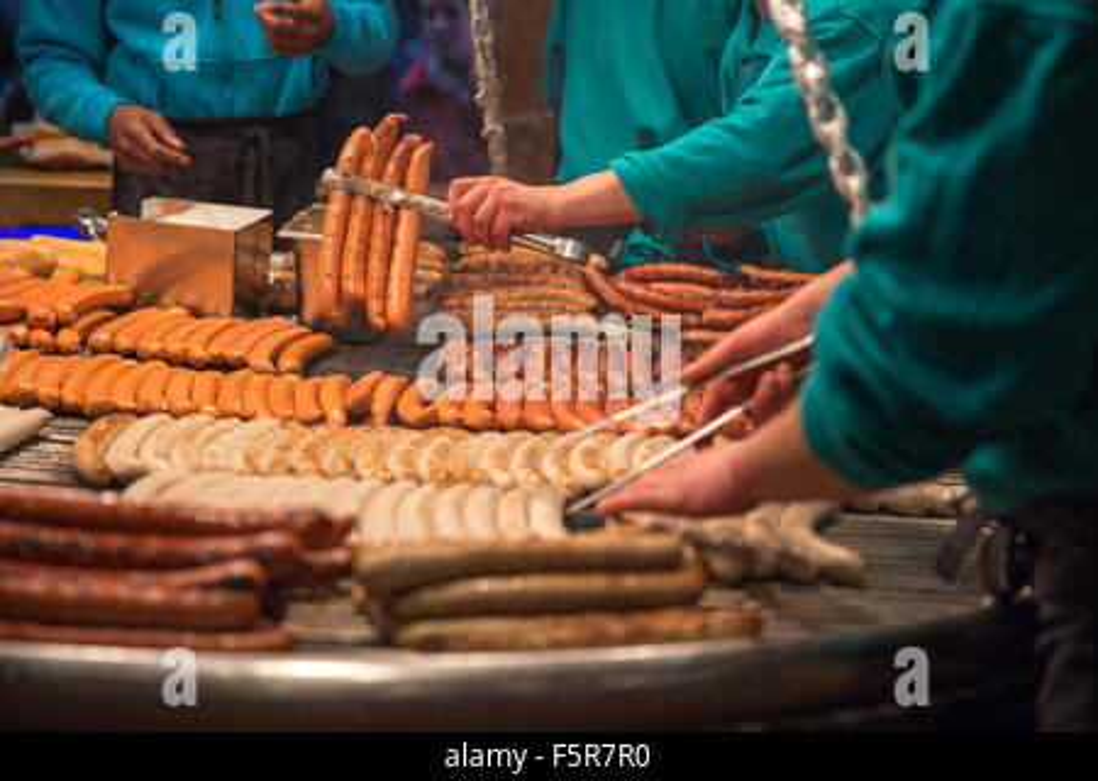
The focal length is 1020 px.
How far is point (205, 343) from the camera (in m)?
3.838
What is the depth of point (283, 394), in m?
3.439
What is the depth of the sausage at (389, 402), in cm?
342.2
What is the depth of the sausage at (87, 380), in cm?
344.5
